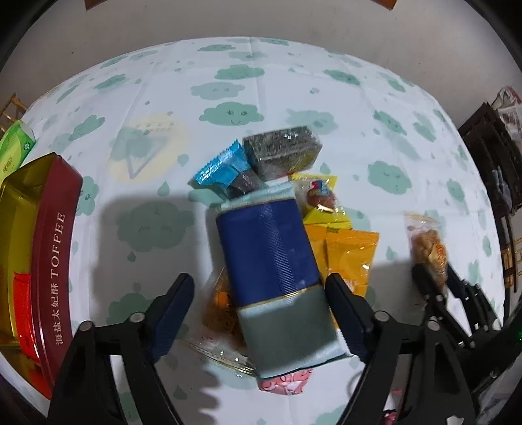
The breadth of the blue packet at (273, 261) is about 5.3 cm.
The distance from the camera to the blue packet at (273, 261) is 11.4 cm.
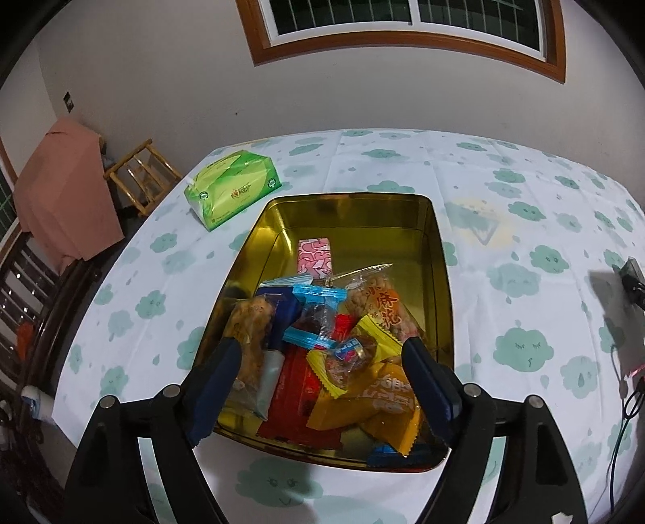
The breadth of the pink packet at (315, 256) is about 3.2 cm.
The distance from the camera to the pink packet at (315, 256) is 23.3 cm.
